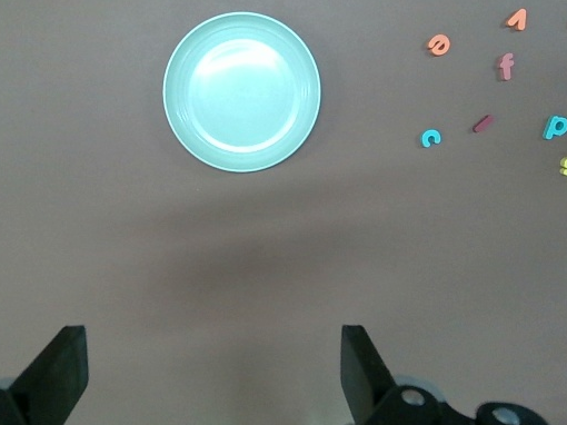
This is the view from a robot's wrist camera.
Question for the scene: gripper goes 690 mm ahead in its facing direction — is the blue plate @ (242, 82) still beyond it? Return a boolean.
False
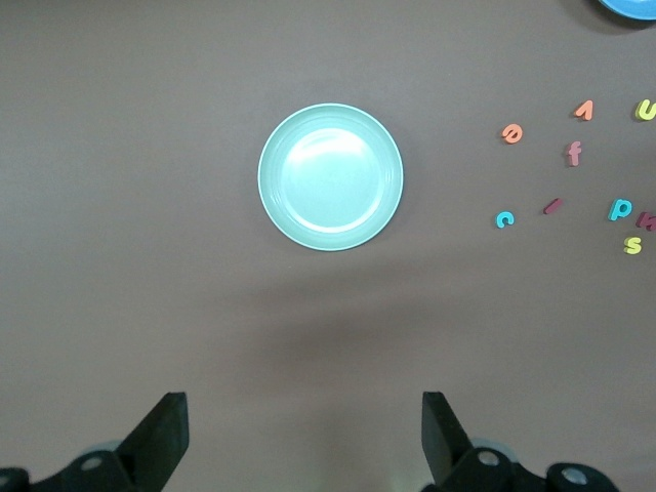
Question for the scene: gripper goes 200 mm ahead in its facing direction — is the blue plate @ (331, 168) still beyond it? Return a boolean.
True
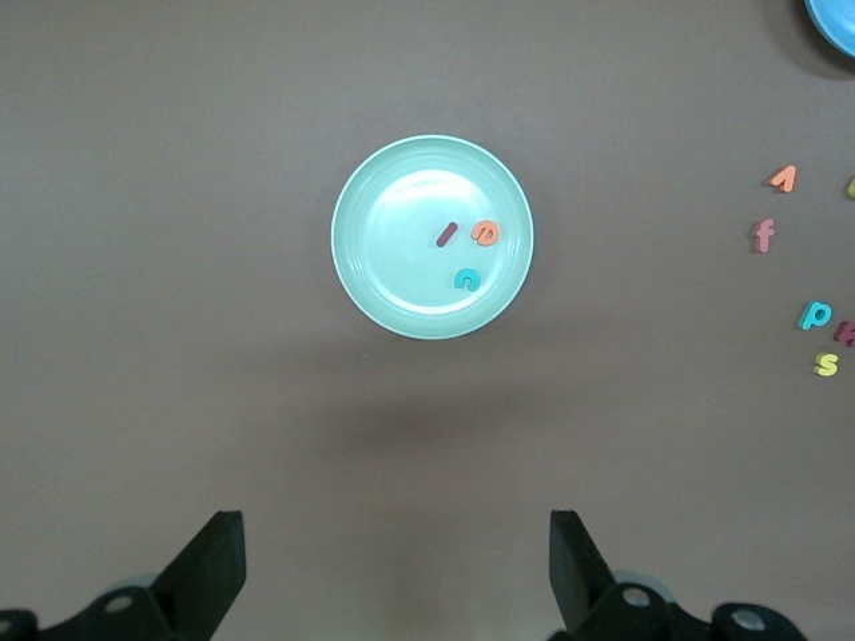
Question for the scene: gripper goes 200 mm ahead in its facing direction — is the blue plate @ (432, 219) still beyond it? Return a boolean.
True
